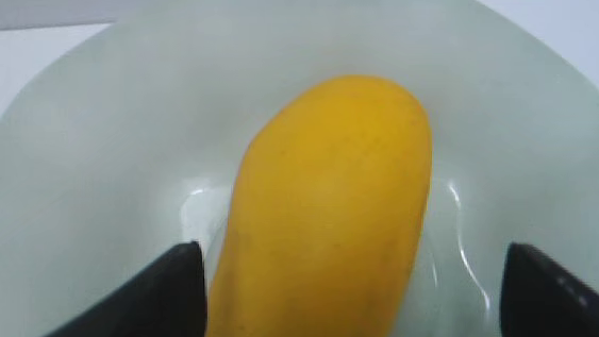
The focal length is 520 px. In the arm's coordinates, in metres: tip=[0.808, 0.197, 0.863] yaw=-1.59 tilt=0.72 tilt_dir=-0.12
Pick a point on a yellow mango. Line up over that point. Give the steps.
Yellow mango: pixel (331, 224)
Spot straight below the gripper: (341, 303)
Error right in the image ≈ -0.002 m
Error up in the image ≈ 0.022 m
Image right, in the arm's axes = (cos(yaw), sin(yaw)) = (cos(-1.59), sin(-1.59)) = (-0.019, -1.000)
Image up, in the arm's axes = (-sin(yaw), cos(yaw)) = (1.000, -0.019)
Move = error right × image right + error up × image up = -0.002 × (-0.019, -1.000) + 0.022 × (1.000, -0.019) = (0.022, 0.002) m
New position = tip + move = (0.808, 0.197) + (0.022, 0.002) = (0.830, 0.199) m
Length of the move = √(0.022² + 0.002²) = 0.022 m
Lined up to begin with (within 0.02 m)? 0.022 ≥ 0.02, so no
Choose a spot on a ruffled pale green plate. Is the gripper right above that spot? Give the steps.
Ruffled pale green plate: pixel (532, 117)
Spot straight below the gripper: (341, 303)
Error right in the image ≈ 0.066 m
Error up in the image ≈ 0.061 m
Image right, in the arm's axes = (cos(yaw), sin(yaw)) = (cos(-1.59), sin(-1.59)) = (-0.019, -1.000)
Image up, in the arm's axes = (-sin(yaw), cos(yaw)) = (1.000, -0.019)
Move = error right × image right + error up × image up = 0.066 × (-0.019, -1.000) + 0.061 × (1.000, -0.019) = (0.060, -0.067) m
New position = tip + move = (0.808, 0.197) + (0.060, -0.067) = (0.868, 0.130) m
Length of the move = √(0.060² + (-0.067)²) = 0.090 m
Lined up (within 0.02 m)? 0.090 ≥ 0.02, so no
